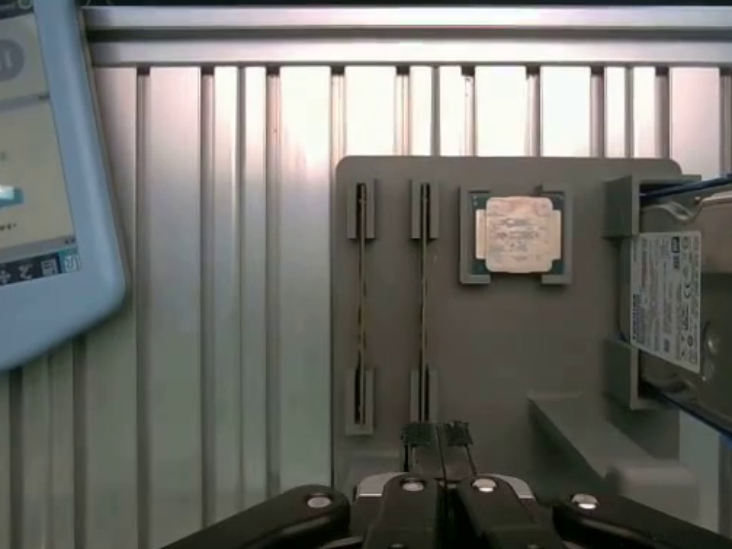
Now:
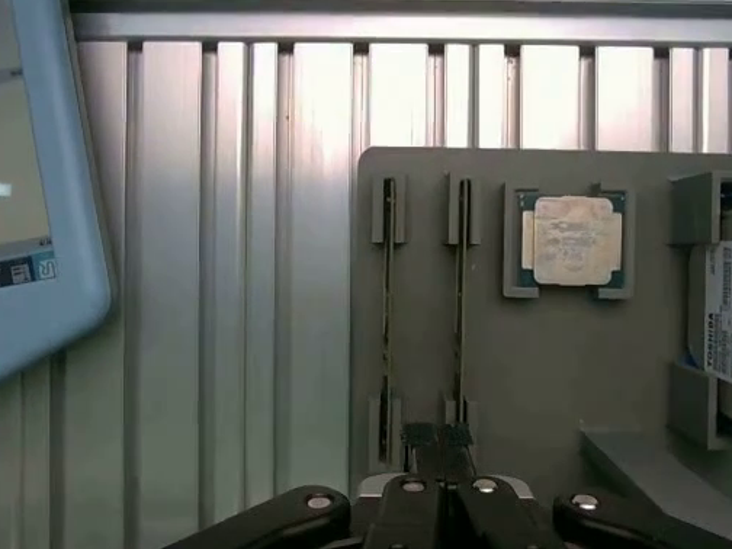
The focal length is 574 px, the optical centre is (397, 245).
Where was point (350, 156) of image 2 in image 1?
[329, 163]
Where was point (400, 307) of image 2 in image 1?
[373, 293]
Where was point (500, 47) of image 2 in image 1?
[457, 68]
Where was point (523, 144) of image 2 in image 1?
[479, 151]
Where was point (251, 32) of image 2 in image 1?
[243, 58]
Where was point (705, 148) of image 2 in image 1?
[636, 152]
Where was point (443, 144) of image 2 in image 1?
[409, 152]
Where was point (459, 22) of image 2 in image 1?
[422, 47]
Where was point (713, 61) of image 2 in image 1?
[642, 78]
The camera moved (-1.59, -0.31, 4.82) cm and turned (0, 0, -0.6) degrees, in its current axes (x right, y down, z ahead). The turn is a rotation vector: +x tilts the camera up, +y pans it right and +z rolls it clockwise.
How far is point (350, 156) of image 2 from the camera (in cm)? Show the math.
Same point in image 1: (329, 163)
Lens distortion: small
With the camera's turn undone = (329, 163) rotated by (0, 0, 0.6) degrees = (330, 162)
Disparity in x = 330 - 350 = -20 px
Pixels from centre = 330 - 397 = -67 px
Depth = (focal length × move right - pixels from centre × move ahead) / disparity = (574 × (-1.59) - (-67) × 4.82) / (-20) = (-912.66 - (-322.94)) / (-20) = -589.72 / (-20) = 29.5 cm
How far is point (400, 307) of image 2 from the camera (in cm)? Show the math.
Same point in image 1: (373, 293)
Lens distortion: small
With the camera's turn undone = (373, 293) rotated by (0, 0, 0.6) degrees = (372, 293)
Disparity in x = 372 - 400 = -28 px
Pixels from centre = 372 - 397 = -25 px
Depth = (focal length × move right - pixels from centre × move ahead) / disparity = (574 × (-1.59) - (-25) × 4.82) / (-28) = (-912.66 - (-120.5)) / (-28) = -792.16 / (-28) = 28.3 cm
